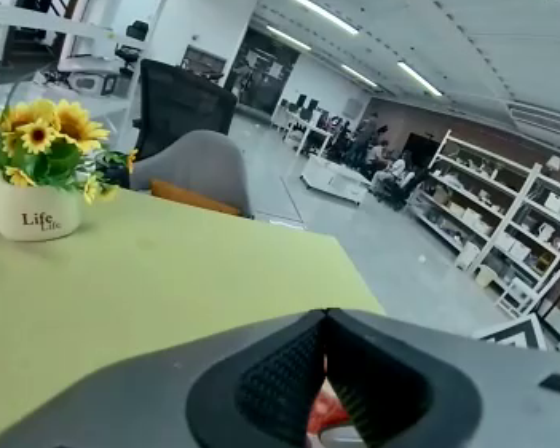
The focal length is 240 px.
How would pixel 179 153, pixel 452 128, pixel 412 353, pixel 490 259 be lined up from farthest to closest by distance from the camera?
pixel 452 128
pixel 490 259
pixel 179 153
pixel 412 353

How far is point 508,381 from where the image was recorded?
4.5 centimetres

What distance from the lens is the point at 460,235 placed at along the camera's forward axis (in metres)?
3.546

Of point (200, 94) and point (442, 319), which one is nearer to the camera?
point (200, 94)

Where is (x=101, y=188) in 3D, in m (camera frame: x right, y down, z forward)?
(-0.257, -0.043, 0.313)

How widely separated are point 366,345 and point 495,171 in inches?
185.13

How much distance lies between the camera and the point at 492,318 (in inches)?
85.71

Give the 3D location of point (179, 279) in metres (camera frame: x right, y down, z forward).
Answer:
(-0.140, 0.079, 0.332)

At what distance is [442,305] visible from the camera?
6.908 ft

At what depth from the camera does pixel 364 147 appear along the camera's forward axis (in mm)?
4535

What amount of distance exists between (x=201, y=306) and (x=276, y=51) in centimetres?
541.7

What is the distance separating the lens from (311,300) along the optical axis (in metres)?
0.397

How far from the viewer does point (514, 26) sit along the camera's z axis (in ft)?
4.185

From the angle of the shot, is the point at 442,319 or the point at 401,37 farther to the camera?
the point at 401,37

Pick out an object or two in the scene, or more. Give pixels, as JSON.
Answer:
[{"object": "apple", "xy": [323, 412]}]

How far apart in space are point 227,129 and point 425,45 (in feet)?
12.901

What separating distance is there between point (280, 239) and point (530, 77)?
13.174 feet

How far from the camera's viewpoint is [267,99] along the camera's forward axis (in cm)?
471.9
